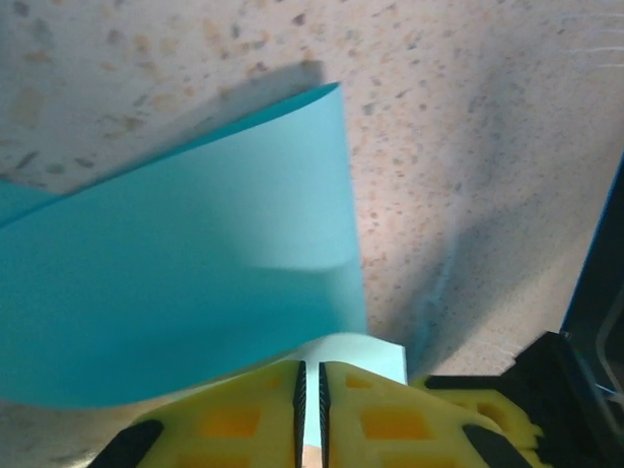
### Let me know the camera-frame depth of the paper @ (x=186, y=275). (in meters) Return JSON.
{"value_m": 0.079}

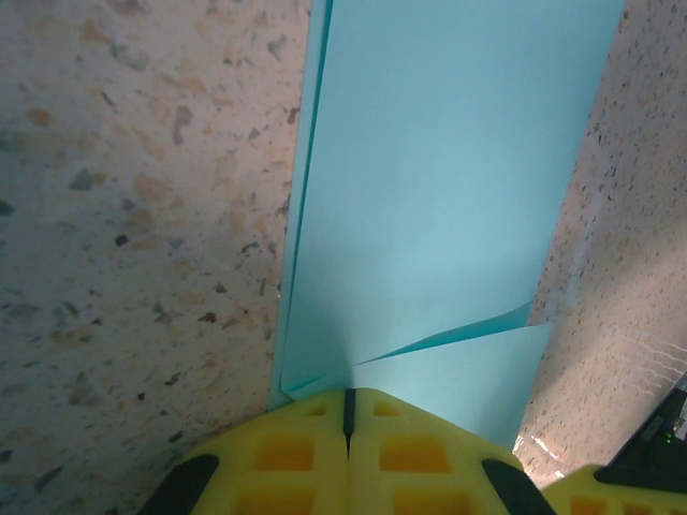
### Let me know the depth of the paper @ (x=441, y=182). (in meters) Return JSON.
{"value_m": 0.093}

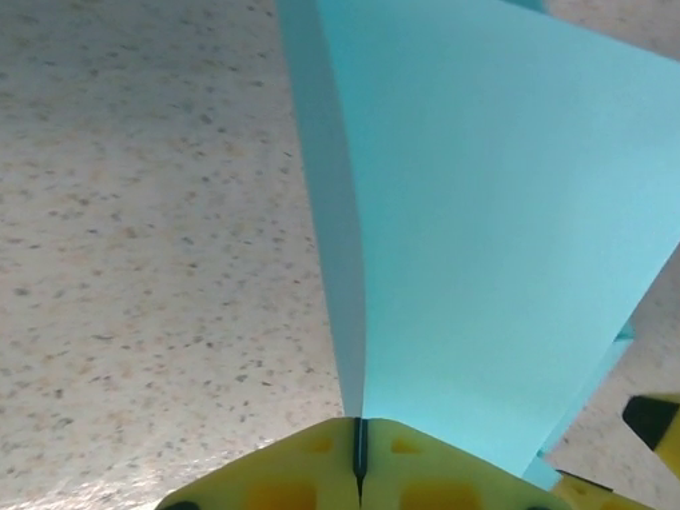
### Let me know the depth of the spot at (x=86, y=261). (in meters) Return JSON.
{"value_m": 0.207}

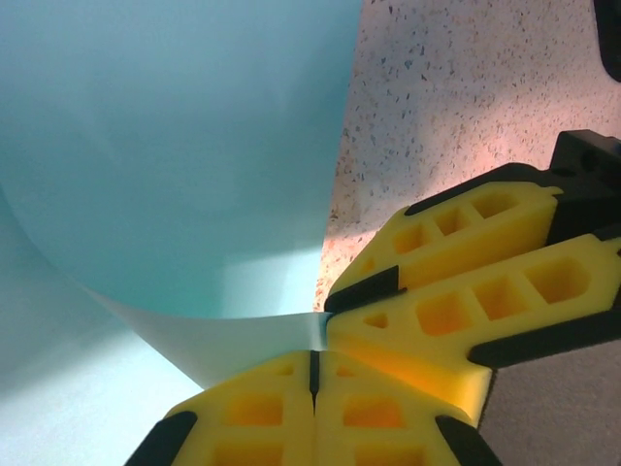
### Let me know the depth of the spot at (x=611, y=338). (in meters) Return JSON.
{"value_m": 0.060}

